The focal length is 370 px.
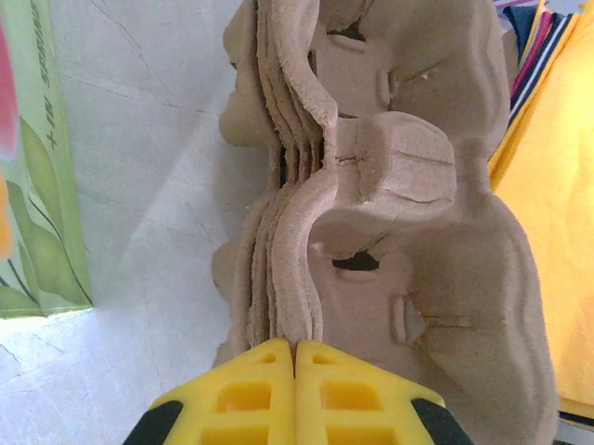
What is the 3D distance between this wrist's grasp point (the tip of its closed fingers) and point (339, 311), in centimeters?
7.2

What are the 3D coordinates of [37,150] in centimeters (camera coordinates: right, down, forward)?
(-9.1, -2.6, 12.9)

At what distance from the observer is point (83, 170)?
181 millimetres

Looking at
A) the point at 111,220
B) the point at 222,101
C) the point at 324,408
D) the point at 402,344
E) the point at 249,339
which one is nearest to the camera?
the point at 324,408

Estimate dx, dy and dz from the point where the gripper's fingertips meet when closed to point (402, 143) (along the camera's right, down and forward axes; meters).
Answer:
(0.035, -0.061, 0.024)

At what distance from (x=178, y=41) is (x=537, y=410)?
23.8 cm

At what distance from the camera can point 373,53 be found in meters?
0.175

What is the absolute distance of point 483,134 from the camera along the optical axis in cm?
14.4

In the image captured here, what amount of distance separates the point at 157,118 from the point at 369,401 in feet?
0.587

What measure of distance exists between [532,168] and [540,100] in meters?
0.035

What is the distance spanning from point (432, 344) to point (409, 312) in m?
0.016

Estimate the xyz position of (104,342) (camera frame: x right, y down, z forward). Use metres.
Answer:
(-0.087, 0.055, 0.168)

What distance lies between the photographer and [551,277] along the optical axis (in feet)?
0.637

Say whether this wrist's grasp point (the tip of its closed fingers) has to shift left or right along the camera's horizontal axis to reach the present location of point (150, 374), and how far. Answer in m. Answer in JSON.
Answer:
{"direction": "left", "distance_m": 0.067}

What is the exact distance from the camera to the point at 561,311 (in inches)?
7.55

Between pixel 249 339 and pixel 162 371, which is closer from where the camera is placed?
pixel 249 339

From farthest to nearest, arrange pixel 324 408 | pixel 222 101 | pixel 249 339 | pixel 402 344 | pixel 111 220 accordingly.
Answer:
1. pixel 222 101
2. pixel 111 220
3. pixel 402 344
4. pixel 249 339
5. pixel 324 408

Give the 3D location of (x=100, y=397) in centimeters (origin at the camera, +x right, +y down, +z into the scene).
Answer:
(-8.7, 7.9, 16.4)

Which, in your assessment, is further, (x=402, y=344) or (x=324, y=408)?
(x=402, y=344)

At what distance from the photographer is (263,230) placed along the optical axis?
0.119 metres

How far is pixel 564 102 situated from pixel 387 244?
0.132 metres

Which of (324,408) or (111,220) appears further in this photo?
(111,220)

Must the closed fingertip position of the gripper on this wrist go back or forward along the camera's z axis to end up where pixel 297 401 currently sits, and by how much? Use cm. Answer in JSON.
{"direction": "back", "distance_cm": 3.0}

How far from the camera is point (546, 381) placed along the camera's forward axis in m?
0.120

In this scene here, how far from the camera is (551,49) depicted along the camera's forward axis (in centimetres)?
18.1

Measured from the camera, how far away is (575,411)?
172 mm

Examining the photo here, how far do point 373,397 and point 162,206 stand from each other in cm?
15.1
